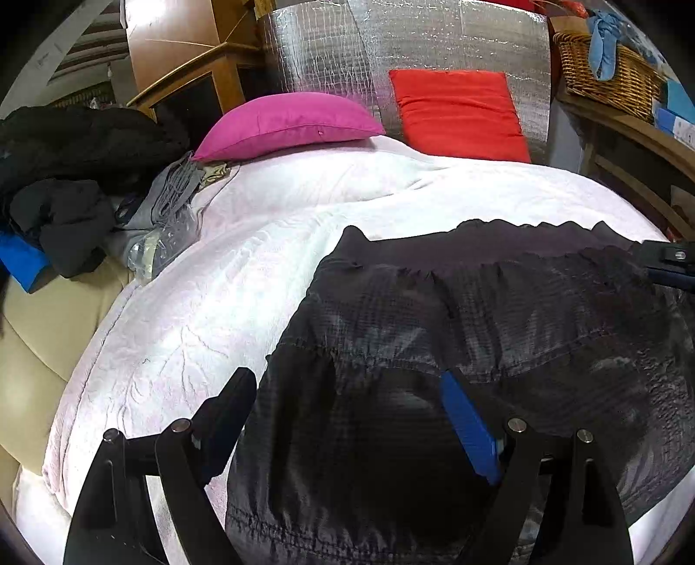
Looking through the camera, the spot at pixel [508, 332] is about 14cm away.
In the depth comparison of the spot at pixel [250, 98] and the spot at pixel [531, 265], the closer one is the spot at pixel [531, 265].
The spot at pixel [294, 332] is at a depth of 19cm.
